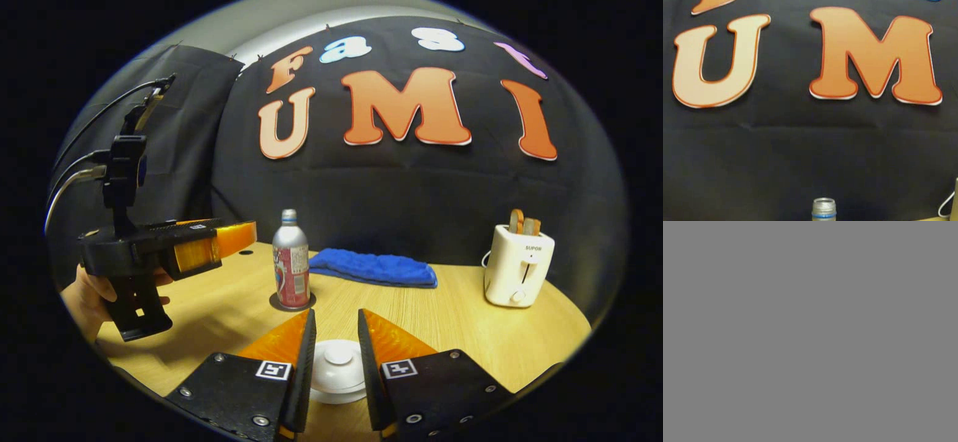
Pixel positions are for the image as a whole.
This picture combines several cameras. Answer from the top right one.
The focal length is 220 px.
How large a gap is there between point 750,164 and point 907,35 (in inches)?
22.11

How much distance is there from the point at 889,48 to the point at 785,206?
20.74 inches

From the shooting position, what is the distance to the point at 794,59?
1.682 feet

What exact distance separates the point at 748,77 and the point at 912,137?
0.43 meters

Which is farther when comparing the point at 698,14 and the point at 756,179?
the point at 698,14

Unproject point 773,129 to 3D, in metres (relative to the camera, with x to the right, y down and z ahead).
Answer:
(-0.084, 0.049, 0.483)

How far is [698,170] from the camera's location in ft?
1.54

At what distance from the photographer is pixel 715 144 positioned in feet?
1.57

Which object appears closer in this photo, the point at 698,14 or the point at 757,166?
the point at 757,166

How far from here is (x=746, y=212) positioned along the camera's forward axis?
1.521ft

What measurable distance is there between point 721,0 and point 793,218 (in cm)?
80.1

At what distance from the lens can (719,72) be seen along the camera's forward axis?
519 mm

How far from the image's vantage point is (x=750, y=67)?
513 millimetres

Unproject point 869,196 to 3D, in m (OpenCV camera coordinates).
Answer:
(0.150, 0.234, 0.475)

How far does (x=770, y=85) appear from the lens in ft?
1.64

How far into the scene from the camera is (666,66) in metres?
0.53

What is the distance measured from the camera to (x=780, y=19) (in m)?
0.55

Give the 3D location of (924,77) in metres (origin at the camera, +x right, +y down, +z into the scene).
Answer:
(0.290, -0.110, 0.495)

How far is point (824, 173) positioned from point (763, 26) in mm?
465

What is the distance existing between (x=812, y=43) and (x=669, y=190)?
0.58 metres

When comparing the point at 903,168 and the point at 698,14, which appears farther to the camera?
the point at 698,14
